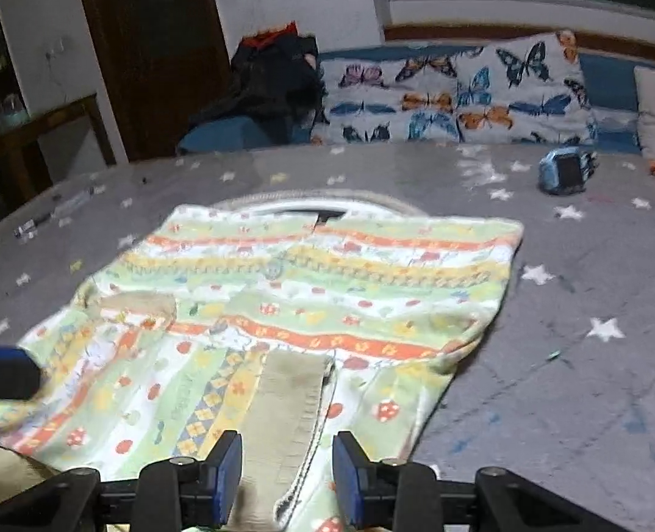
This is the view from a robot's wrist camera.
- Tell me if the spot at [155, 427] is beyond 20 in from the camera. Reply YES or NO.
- NO.
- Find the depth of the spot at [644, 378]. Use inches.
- Roughly 7.8 in.
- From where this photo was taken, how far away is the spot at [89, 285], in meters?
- Roughly 0.361 m.
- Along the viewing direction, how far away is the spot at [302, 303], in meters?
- Roughly 0.302 m.
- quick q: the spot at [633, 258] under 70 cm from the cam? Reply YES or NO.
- YES.
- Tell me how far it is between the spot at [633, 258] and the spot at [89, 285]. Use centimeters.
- Roughly 45.6 cm.
